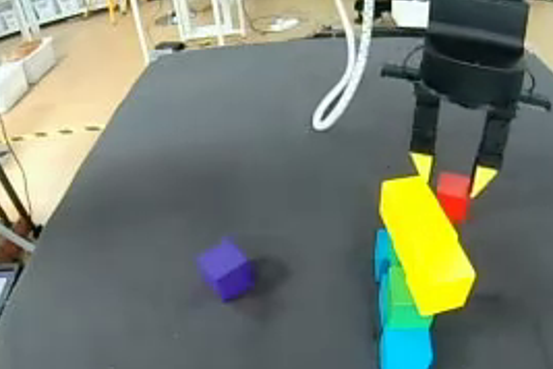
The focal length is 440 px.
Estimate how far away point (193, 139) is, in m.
0.51
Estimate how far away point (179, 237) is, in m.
0.40
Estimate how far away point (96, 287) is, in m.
0.36
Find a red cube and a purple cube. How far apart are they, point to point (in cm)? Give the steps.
Red cube: at (452, 187), depth ≈ 37.6 cm
Purple cube: at (226, 268), depth ≈ 33.0 cm
Gap in the image plane ≈ 20.6 cm
Depth gap = 37.6 - 33.0 = 4.6 cm
Distance = sqrt(gap in the image plane^2 + depth gap^2) = sqrt(20.6^2 + 4.6^2) = 21.1 cm
